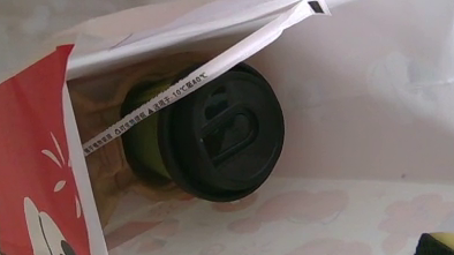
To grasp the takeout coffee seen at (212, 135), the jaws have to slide right.
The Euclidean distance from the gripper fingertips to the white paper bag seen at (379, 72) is 200 mm.
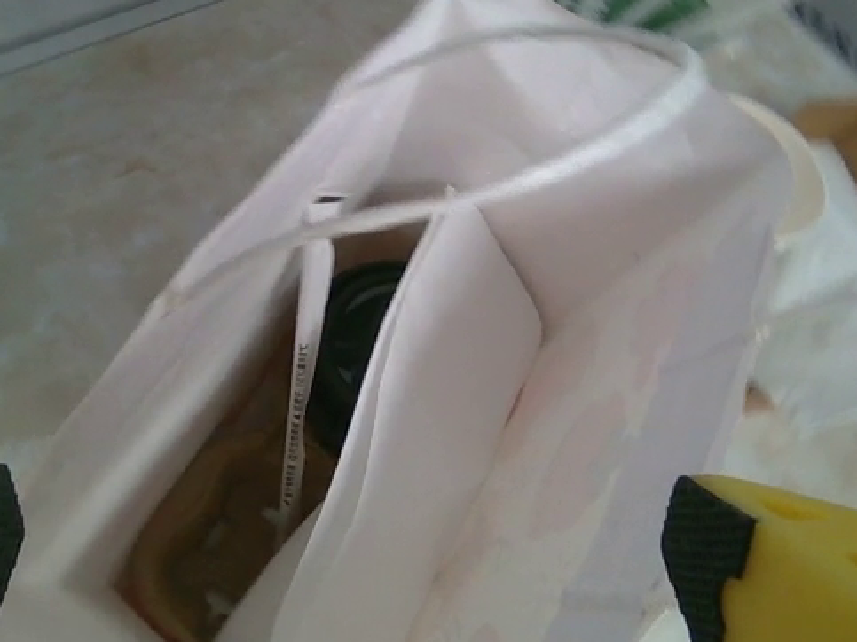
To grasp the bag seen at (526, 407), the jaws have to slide right.
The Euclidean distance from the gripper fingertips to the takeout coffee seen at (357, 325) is 224 mm.
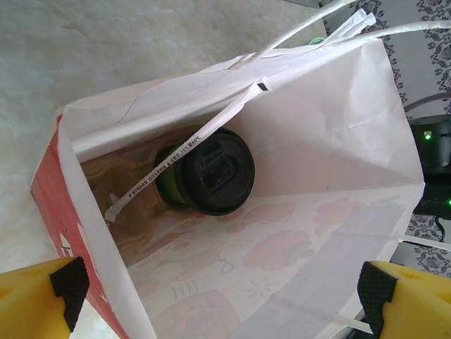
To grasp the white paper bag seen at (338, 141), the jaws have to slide right.
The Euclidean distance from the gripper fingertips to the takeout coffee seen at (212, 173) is 169 mm.
